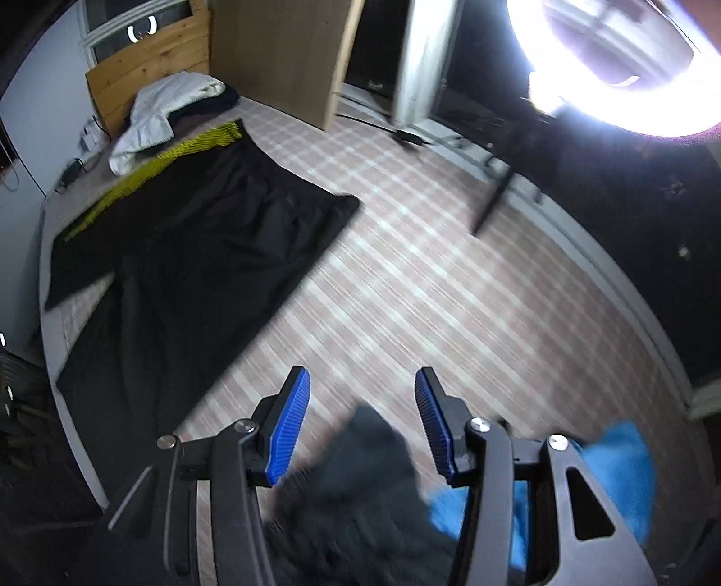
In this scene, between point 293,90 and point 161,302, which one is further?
point 293,90

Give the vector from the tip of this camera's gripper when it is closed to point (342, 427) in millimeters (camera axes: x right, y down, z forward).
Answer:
(-17, 68, 88)

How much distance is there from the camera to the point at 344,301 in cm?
27.1

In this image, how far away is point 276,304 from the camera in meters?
0.265

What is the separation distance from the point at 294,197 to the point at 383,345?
0.698ft

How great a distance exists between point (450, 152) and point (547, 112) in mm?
231

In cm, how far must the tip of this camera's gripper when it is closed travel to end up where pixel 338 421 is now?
11.5

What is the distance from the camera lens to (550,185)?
33.8 cm

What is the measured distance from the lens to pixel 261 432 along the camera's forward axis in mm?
73

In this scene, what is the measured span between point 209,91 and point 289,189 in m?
0.357

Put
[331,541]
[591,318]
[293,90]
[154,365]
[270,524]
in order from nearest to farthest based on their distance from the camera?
[331,541], [270,524], [154,365], [591,318], [293,90]

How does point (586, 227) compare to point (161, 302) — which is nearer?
point (161, 302)

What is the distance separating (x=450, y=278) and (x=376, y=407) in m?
0.157

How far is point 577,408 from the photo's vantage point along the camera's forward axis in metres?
0.234

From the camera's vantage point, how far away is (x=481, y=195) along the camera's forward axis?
1.174 feet

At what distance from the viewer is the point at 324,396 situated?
0.231 m

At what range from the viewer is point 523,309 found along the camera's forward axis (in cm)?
28.3

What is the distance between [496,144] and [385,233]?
10.41 inches

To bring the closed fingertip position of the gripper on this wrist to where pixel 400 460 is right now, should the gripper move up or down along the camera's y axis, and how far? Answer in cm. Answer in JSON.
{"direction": "down", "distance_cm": 7.5}

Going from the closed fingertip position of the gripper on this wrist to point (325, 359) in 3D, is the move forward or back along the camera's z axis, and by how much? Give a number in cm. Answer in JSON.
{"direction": "forward", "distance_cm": 11.6}

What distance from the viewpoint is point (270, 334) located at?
25.1 cm

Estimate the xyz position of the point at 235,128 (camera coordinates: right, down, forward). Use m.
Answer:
(-0.227, -0.313, 0.393)

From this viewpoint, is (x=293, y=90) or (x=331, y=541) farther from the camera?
(x=293, y=90)

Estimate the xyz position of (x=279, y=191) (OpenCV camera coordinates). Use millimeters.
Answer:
(-105, -143, 330)

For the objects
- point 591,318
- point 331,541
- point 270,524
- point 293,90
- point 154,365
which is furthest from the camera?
point 293,90

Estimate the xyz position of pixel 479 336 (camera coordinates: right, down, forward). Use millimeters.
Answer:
(120, 35, 265)

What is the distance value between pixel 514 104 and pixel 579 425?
0.437 m
